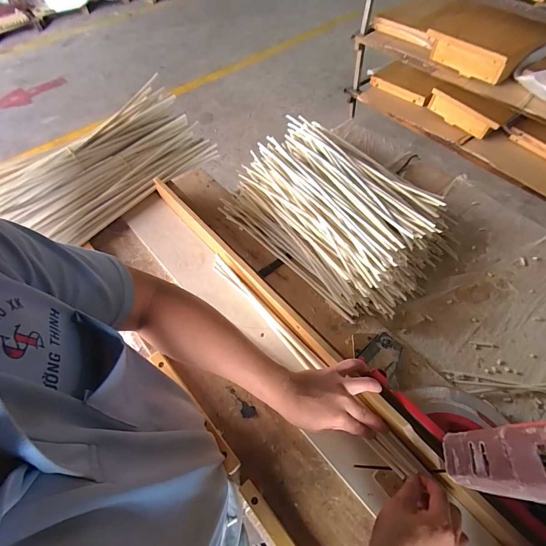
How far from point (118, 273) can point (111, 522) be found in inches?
9.23

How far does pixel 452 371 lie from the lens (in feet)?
2.147

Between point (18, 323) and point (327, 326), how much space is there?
0.550 meters

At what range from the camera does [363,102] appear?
6.600 feet

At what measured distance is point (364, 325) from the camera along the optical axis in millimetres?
693

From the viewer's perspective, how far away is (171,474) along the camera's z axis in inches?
12.06

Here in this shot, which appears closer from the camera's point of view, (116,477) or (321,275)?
(116,477)

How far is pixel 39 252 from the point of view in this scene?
285mm

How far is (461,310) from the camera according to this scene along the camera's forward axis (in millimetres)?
734

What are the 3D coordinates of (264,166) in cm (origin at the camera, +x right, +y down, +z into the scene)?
(-2.4, -28.5, 85.5)

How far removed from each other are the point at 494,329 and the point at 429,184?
1.589ft

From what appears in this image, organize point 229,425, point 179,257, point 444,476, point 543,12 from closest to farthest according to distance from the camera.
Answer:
point 444,476 < point 229,425 < point 179,257 < point 543,12

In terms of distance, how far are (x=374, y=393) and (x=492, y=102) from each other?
5.499ft

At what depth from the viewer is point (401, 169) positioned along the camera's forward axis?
0.974 meters

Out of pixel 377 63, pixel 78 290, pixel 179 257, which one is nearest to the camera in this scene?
pixel 78 290

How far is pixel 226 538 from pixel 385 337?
434 millimetres

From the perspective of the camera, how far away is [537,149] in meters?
1.606

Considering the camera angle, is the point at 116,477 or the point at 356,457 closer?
the point at 116,477

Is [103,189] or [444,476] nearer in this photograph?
[444,476]

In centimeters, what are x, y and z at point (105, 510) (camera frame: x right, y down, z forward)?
(-12.0, 17.1, 22.9)

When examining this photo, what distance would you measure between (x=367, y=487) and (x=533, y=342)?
1.689ft

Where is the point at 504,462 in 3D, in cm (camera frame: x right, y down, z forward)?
(17.6, 14.4, 24.3)

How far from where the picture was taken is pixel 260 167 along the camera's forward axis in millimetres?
853
